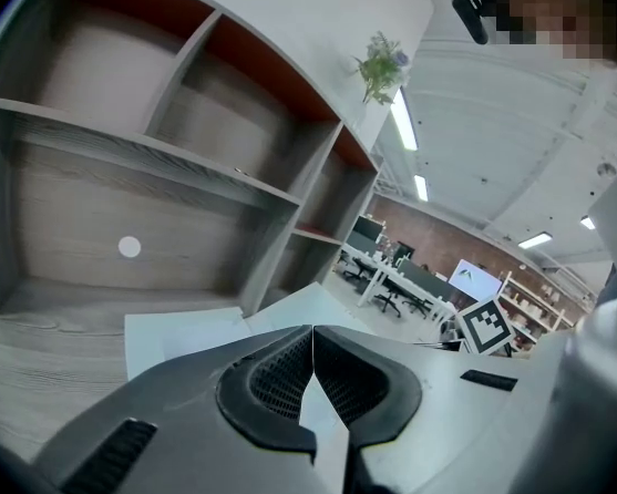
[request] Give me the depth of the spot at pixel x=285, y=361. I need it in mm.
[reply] About 78 millimetres.
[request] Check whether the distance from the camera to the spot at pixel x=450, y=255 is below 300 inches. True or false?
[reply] true
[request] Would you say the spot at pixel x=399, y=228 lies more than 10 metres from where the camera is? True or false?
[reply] false
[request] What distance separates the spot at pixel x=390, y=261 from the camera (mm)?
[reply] I'd say 2494 millimetres.
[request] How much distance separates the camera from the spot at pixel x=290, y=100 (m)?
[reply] Its depth is about 0.307 metres.
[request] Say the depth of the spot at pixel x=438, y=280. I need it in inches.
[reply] The depth is 74.0 inches.
